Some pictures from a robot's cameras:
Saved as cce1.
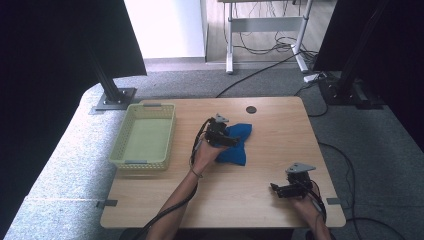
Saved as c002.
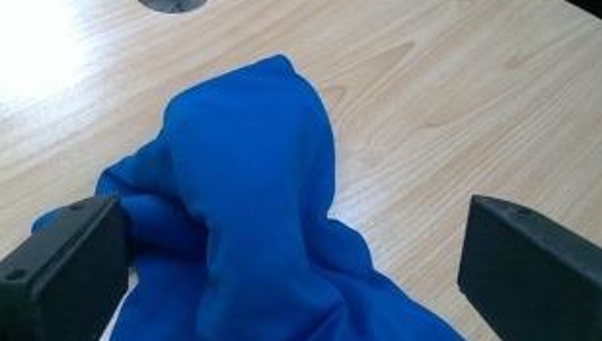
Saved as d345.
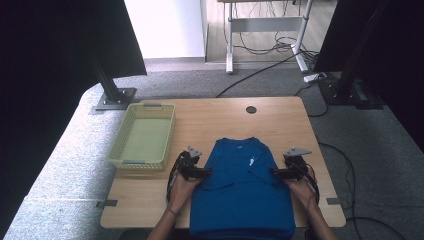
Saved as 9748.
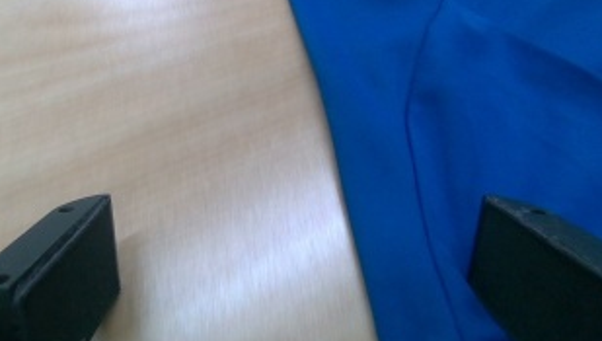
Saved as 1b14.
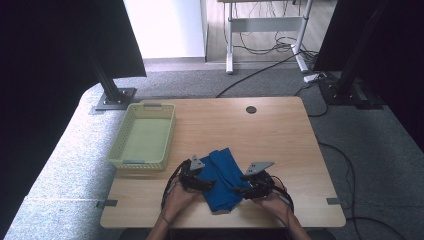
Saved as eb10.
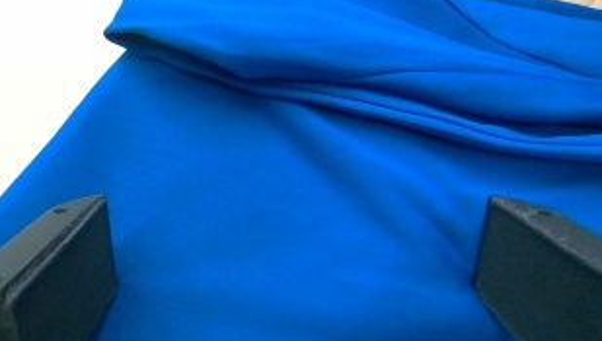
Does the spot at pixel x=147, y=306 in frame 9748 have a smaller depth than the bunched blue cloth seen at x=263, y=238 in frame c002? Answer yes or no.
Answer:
Yes
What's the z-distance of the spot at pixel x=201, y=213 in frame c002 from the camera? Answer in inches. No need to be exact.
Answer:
5
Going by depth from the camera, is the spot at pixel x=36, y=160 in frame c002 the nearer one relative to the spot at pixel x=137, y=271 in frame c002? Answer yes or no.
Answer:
No
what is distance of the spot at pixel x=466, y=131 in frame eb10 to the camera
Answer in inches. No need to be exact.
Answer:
4
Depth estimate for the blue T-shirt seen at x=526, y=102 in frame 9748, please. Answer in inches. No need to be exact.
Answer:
5
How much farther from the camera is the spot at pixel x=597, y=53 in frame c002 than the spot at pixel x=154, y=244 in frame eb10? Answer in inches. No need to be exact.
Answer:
9
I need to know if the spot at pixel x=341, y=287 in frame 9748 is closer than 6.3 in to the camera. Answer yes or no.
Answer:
Yes
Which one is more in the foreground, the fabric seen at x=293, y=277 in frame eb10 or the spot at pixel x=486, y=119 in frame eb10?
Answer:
fabric seen at x=293, y=277 in frame eb10
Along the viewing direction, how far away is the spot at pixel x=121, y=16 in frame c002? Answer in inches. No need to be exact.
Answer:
10
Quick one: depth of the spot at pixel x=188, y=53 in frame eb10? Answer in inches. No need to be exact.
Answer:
4
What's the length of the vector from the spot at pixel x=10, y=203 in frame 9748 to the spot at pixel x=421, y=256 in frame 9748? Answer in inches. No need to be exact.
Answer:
4
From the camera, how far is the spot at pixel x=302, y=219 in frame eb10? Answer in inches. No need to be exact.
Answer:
4
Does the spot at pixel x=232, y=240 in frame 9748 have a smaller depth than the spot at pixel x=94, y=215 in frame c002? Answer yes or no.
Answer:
No
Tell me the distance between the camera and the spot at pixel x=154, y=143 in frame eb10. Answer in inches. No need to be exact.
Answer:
4
